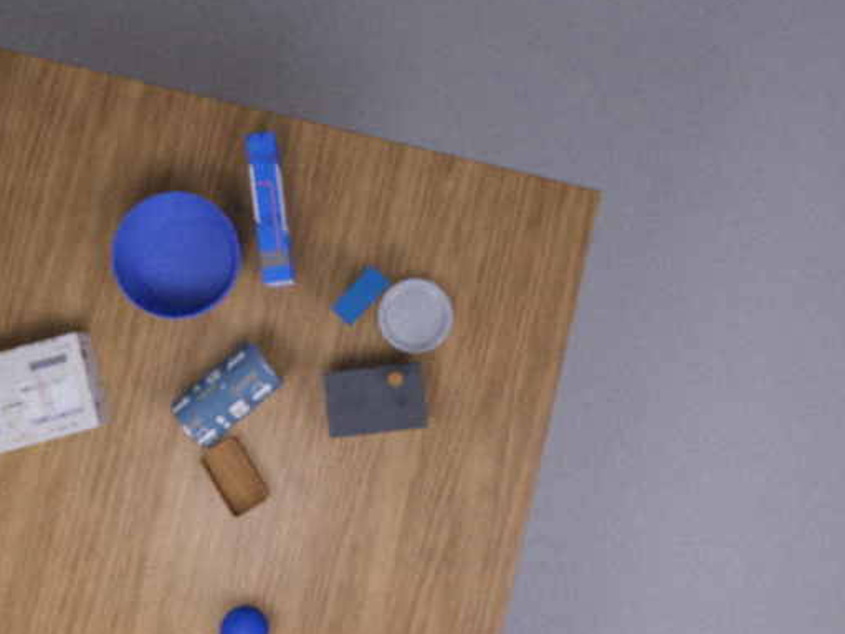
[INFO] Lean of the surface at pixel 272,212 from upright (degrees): 90°
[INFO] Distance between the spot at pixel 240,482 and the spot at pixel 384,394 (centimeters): 20.5 cm
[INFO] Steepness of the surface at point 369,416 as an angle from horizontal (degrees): 1°
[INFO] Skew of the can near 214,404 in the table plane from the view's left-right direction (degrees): 40°
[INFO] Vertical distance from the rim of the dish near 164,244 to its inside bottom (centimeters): 5.9 cm
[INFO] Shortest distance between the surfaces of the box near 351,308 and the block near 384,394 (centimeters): 5.2 cm
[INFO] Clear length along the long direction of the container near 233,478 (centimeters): 8.1 cm
